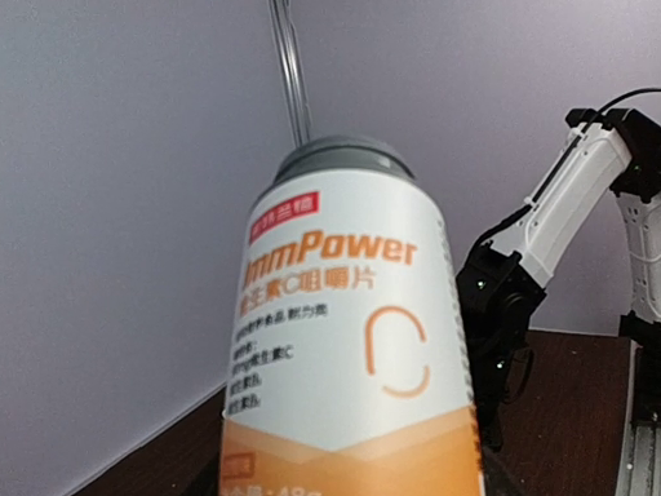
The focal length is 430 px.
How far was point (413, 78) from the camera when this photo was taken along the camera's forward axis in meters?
0.84

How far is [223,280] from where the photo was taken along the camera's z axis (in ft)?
2.85

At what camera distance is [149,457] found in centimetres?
63.6

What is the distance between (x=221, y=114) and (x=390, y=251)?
85.7 centimetres

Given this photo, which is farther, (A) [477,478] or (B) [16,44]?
(B) [16,44]

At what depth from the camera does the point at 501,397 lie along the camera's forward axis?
41.6 centimetres

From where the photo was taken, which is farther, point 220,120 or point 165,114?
point 220,120

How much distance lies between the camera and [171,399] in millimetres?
754

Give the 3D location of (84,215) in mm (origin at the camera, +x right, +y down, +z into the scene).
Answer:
(-404, -54, 637)

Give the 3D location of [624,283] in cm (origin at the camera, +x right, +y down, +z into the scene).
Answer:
(56.2, 6.9, 70.1)

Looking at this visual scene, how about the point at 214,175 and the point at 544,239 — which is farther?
the point at 214,175

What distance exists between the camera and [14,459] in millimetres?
507

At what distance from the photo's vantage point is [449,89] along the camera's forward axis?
0.80 meters

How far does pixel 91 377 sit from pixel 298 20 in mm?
887

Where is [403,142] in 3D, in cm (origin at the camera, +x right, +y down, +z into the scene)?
(15.5, -22.5, 90.2)

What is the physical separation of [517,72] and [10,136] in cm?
86.5

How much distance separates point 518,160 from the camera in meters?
0.76

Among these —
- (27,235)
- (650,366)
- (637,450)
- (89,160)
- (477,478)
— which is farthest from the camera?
(89,160)

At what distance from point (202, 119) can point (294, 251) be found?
82.0 cm

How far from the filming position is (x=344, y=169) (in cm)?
9.3

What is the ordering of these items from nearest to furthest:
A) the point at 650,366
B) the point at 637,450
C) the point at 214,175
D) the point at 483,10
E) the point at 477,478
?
1. the point at 477,478
2. the point at 637,450
3. the point at 650,366
4. the point at 483,10
5. the point at 214,175

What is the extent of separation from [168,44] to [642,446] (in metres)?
1.03
